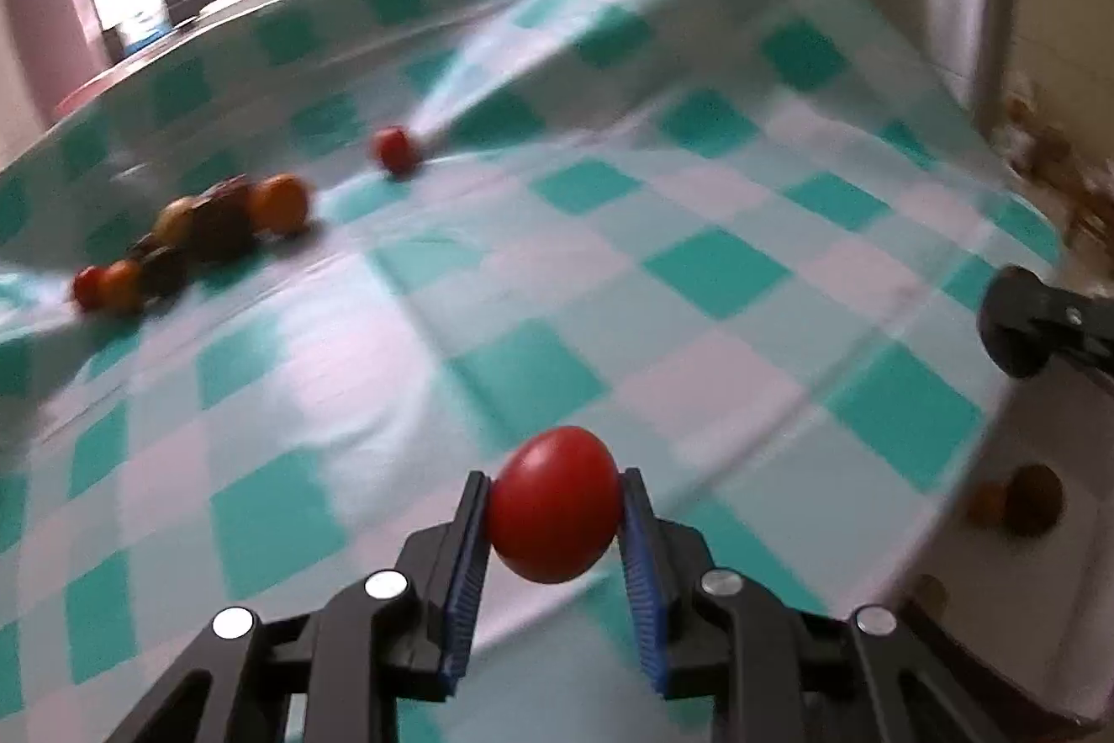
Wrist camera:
Question: I need the width of the red tomato at pixel (557,503).
Answer: Around 28 mm.

Question: the depth at the red tomato at pixel (557,503)?
Answer: Around 104 mm.

